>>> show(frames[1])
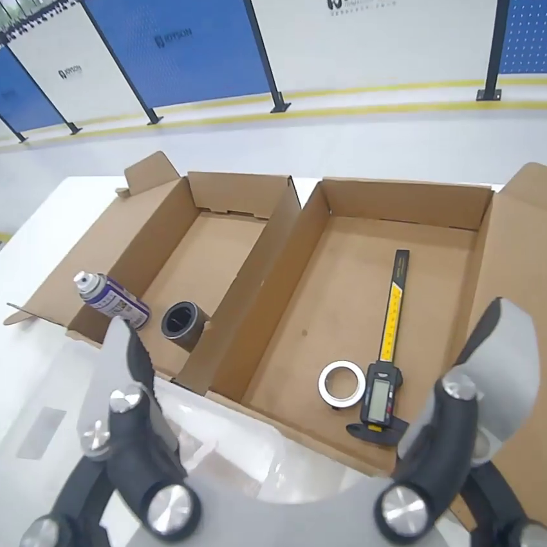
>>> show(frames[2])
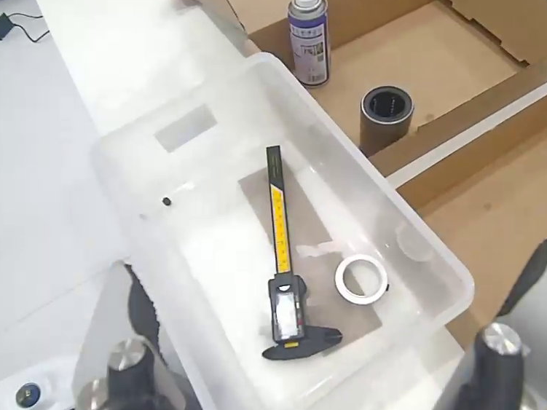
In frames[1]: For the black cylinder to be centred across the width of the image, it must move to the right.
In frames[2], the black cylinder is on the right.
